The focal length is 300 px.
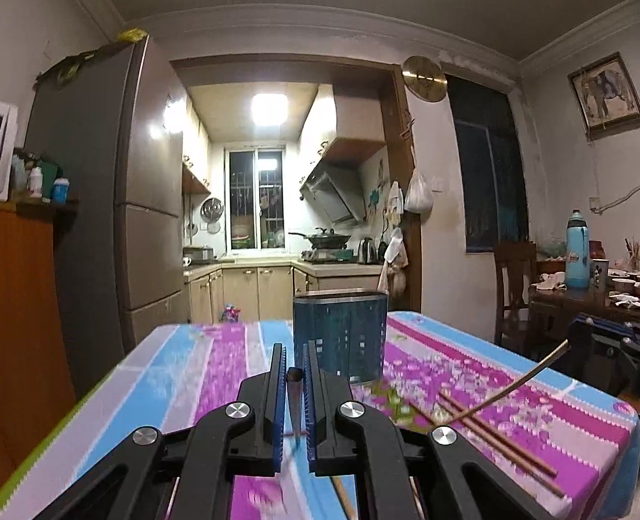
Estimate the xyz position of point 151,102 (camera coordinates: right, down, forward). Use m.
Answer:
(-0.629, -0.618, 0.918)

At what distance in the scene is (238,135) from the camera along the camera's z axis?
11.096 feet

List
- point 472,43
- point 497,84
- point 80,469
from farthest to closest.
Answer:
point 497,84
point 472,43
point 80,469

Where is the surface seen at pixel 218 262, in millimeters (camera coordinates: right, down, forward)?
(-1083, 25, 3128)

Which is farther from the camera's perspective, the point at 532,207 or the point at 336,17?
the point at 532,207

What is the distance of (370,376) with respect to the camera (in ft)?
1.466

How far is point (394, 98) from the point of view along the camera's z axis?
1728 millimetres

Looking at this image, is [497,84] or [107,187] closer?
[107,187]

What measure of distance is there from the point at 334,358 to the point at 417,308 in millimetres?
1441

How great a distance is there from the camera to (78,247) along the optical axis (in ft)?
2.573

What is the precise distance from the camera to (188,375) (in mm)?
459

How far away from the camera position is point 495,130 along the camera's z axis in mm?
1977

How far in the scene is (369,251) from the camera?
7.436 ft

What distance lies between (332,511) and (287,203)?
3790mm

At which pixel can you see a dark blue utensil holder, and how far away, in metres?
(339, 336), 0.422 metres

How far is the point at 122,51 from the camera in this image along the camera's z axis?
774 millimetres

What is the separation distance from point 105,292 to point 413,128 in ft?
5.973

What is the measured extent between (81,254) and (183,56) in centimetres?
139.1
